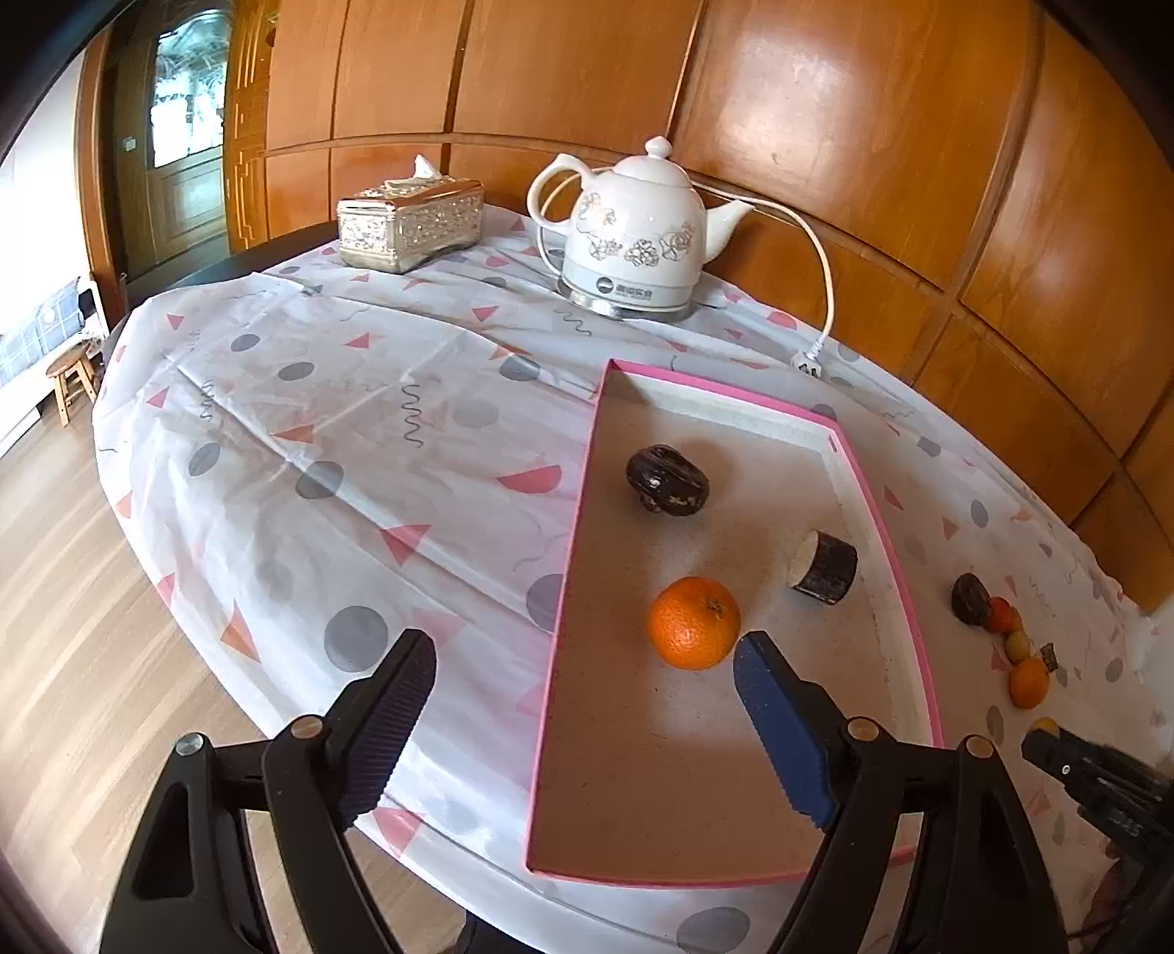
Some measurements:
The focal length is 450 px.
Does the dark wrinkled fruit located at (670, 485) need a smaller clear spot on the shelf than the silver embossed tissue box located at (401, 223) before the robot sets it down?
yes
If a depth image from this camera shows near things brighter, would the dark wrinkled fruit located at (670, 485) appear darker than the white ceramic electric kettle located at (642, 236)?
no
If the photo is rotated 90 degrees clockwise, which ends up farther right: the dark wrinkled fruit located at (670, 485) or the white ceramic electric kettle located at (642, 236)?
the white ceramic electric kettle
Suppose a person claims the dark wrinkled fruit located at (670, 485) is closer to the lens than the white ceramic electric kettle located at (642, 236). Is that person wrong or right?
right
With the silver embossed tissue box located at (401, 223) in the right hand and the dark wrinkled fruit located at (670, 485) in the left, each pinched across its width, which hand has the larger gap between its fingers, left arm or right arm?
right arm
